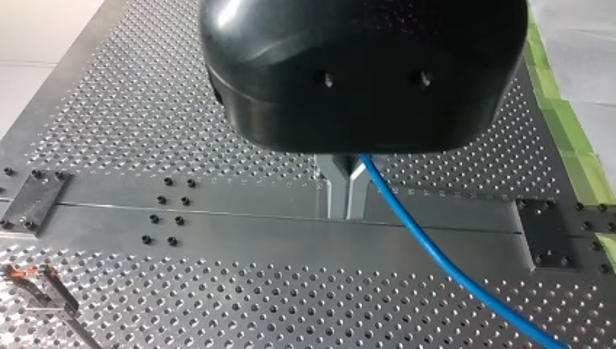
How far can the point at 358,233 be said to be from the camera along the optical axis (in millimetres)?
531

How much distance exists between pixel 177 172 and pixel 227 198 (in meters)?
0.08

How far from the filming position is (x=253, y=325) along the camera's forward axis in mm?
459

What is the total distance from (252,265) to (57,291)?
0.21 m

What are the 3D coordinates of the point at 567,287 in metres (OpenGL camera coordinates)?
(0.280, -0.109, -0.489)

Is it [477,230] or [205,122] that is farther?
[205,122]

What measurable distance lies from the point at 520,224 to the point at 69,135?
618 mm

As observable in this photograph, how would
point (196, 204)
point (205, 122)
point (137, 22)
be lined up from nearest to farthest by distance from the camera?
point (196, 204), point (205, 122), point (137, 22)

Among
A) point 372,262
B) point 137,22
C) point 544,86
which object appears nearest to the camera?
point 372,262

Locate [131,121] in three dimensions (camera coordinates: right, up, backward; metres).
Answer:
(-0.267, 0.098, -0.652)

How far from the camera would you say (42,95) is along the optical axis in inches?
27.03

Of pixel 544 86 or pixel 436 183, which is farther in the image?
pixel 544 86

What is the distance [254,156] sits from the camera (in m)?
0.61

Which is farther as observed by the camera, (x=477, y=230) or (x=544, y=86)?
(x=544, y=86)

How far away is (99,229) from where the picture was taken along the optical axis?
1.733ft

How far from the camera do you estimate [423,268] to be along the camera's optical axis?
50.1 centimetres

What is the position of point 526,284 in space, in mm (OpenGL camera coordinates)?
(236, -106, -491)

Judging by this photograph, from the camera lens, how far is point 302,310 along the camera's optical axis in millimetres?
466

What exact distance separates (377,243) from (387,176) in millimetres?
110

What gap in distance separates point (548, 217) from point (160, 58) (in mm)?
641

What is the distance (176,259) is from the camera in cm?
50.3

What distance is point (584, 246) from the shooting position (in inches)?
20.56

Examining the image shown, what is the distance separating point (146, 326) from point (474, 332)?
337 millimetres
